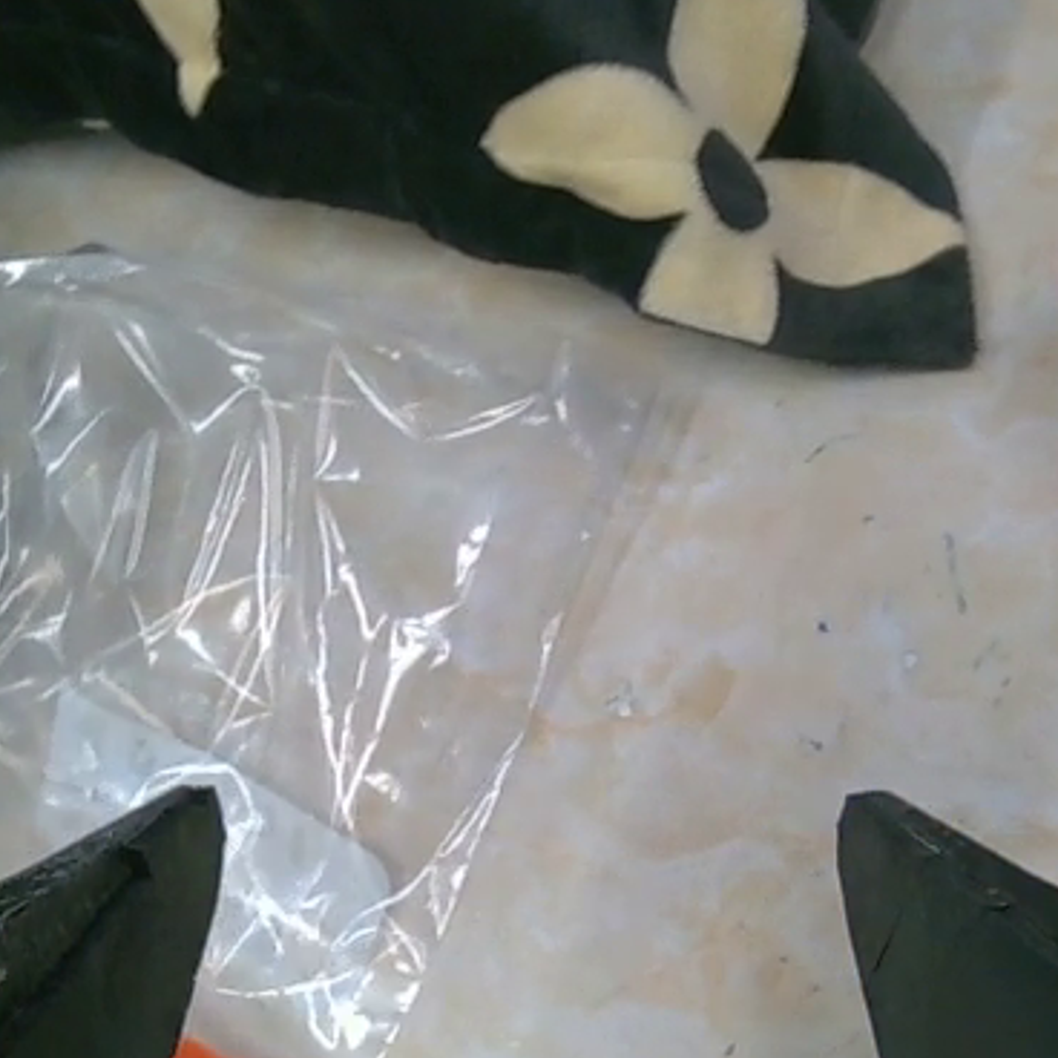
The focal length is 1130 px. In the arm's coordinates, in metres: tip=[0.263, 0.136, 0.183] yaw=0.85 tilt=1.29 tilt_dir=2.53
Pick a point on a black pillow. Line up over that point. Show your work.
Black pillow: at (671, 130)
Going straight down, the gripper lands at: (766, 971)
Gap right in the picture ≈ 0.004 m
Gap up in the picture ≈ 0.210 m
Picture right, in the arm's axes = (cos(yaw), sin(yaw)) = (cos(0.85), sin(0.85)) = (0.660, 0.751)
Picture up, in the arm's axes = (-sin(yaw), cos(yaw)) = (-0.751, 0.660)
Move = gap right × picture right + gap up × picture up = 0.004 × (0.660, 0.751) + 0.210 × (-0.751, 0.660) = (-0.155, 0.142) m
New position = tip + move = (0.263, 0.136) + (-0.155, 0.142) = (0.108, 0.278) m
Length of the move = √((-0.155)² + 0.142²) = 0.210 m
Lined up to begin with (within 0.02 m)? 0.210 ≥ 0.02, so no
